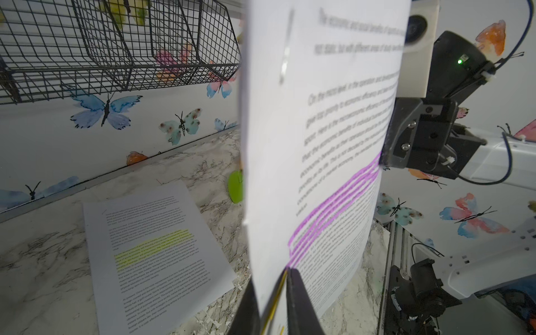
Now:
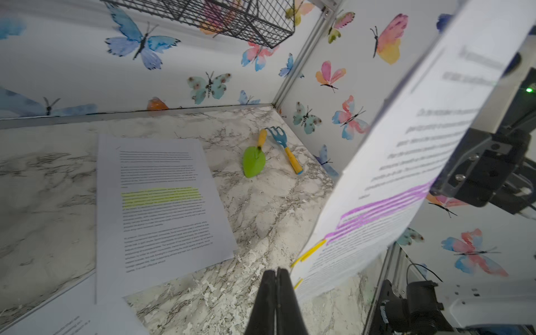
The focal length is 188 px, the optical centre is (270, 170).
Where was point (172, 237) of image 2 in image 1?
[170, 285]
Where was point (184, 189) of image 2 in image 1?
[174, 233]
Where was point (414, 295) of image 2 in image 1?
[418, 277]
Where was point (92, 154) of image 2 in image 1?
[80, 225]
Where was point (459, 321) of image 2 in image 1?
[461, 292]
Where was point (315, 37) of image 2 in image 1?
hidden
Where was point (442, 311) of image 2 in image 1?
[443, 287]
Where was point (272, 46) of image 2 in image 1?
[227, 78]
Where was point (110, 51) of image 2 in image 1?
[77, 126]
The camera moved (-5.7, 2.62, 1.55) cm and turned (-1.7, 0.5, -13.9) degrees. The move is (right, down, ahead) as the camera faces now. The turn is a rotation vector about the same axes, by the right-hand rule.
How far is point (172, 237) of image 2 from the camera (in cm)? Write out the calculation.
Match in image 1: (170, 285)
Lens distortion: small, but non-square pixels can throw off triangulation
Depth by eye ≈ 35.2 cm
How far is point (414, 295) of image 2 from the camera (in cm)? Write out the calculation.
Match in image 1: (418, 277)
Lens distortion: small, but non-square pixels can throw off triangulation
Depth by eye ≈ 43.1 cm
